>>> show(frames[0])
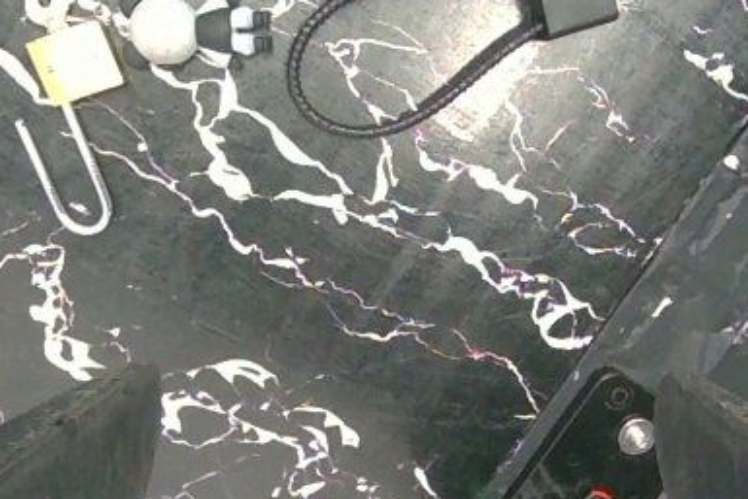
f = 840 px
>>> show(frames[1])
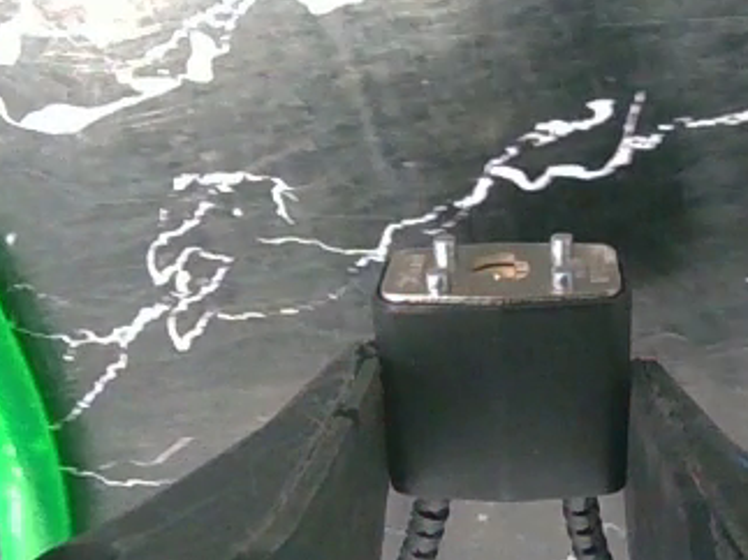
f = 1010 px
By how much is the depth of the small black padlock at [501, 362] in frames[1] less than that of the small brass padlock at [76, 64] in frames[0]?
19.4 cm
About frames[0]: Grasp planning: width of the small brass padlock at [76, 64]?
around 3.1 cm
